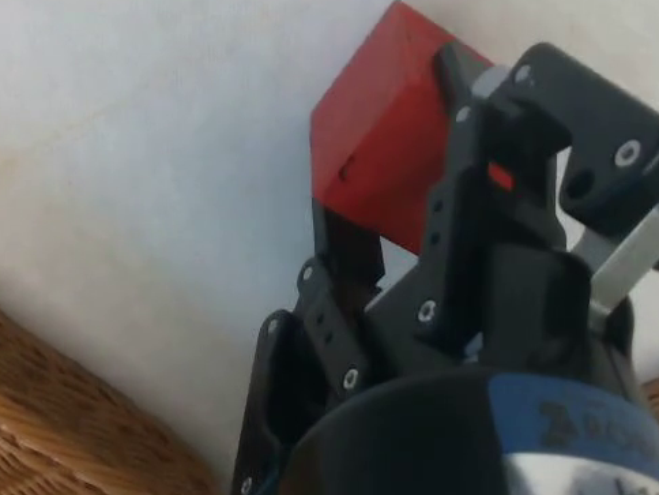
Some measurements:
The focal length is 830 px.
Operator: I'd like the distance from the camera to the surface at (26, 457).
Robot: 29.7 centimetres
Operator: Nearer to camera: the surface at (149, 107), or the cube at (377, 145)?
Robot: The cube at (377, 145)
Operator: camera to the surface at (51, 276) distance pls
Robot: 33.0 centimetres
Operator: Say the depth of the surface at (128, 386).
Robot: 37.3 centimetres
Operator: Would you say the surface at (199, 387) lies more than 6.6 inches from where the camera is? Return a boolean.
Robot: True
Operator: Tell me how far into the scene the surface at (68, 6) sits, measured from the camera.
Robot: 25.9 centimetres
